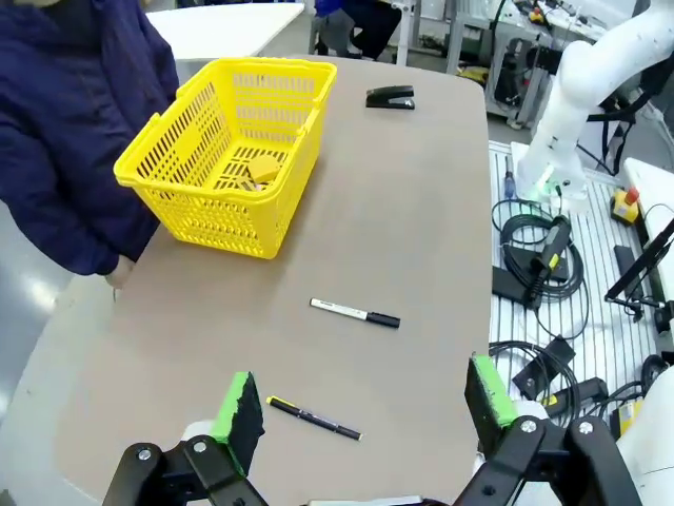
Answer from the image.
Checking: how far is pixel (x=339, y=326) from pixel (x=224, y=339), in cm? Roughly is fine. Answer: 17
Depth of pixel (x=410, y=41) from the viewer, in cm? Roughly is fine. Answer: 281
What's the camera depth reading for pixel (x=339, y=326), in cm? Roughly is fine. Answer: 55
